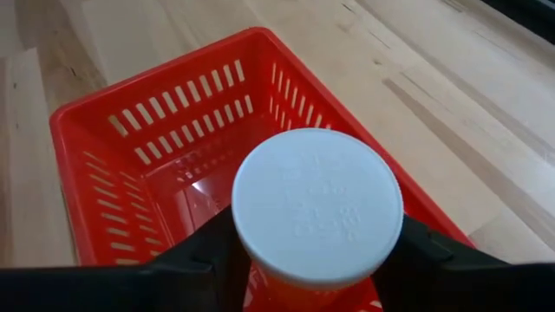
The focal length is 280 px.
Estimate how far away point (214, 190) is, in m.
0.164
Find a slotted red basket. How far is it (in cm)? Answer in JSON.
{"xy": [157, 138], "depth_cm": 15.8}
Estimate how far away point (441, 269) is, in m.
0.057
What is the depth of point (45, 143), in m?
0.187
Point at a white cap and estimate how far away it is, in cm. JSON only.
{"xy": [316, 200], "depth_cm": 7.2}
